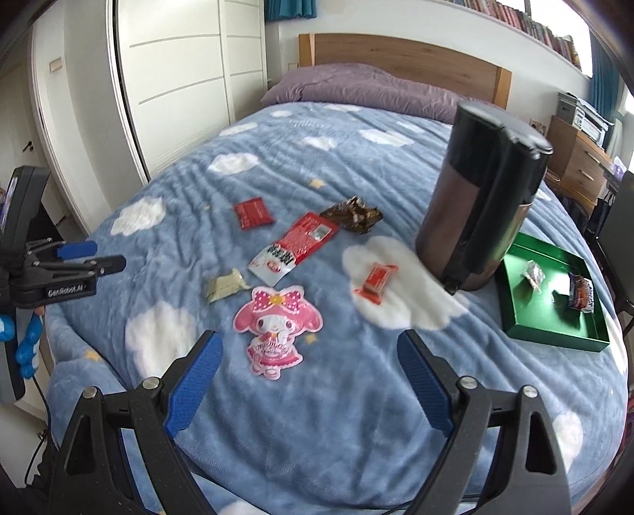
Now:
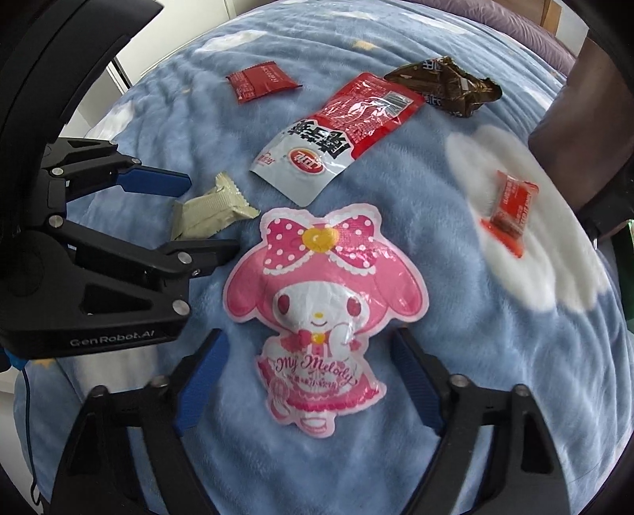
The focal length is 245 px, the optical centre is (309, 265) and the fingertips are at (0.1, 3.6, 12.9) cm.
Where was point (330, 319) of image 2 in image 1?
[278, 328]
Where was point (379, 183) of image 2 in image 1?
[304, 276]
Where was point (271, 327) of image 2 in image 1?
[255, 333]
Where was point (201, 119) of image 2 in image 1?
[220, 233]
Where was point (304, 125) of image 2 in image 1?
[274, 248]
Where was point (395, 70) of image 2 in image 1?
[325, 210]
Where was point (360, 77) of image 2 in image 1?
[306, 215]
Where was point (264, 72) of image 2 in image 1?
[255, 208]
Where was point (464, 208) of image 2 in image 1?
[346, 284]
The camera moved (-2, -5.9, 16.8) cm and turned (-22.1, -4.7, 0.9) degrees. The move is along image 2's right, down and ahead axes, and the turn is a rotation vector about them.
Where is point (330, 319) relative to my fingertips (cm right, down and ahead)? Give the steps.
In image 1: (278, 328)
Lens distortion: small
Corrected for the turn = (278, 328) rotated by (22.1, 4.7, -0.9) degrees = (299, 232)
Shift in y = 232 - 319 = -87 px
Pixels from centre = 232 - 265 = -33 px
Depth = (focal length · move down - pixels from centre · move ahead) / shift = (245 · (-5.9) - (-33) · 16.8) / (-87) = (-1445.5 - (-554.4)) / (-87) = -891.1 / (-87) = 10.2 cm
Right of the camera = (x - centre x) · depth / focal length = (330 - 309) · 10.2 / 245 = 0.9 cm
Down from the camera = (y - centre y) · depth / focal length = (319 - 265) · 10.2 / 245 = 2.2 cm
From the fingertips = (right, down, depth) - fingertips = (0.9, 2.2, 10.2) - (0.1, 3.6, 12.9) = (0.8, -1.4, -2.7) cm
Between the fingers? no
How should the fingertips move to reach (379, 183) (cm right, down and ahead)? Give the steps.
In image 1: (304, 276)
Lens distortion: too large to triangulate
Depth ≈ 13.0 cm
Right of the camera ≈ 4.0 cm
Down from the camera ≈ -4.7 cm
From the fingertips = (right, down, depth) - fingertips = (4.0, -4.7, 13.0) - (0.1, 3.6, 12.9) = (3.9, -8.3, 0.1) cm
Between the fingers? no
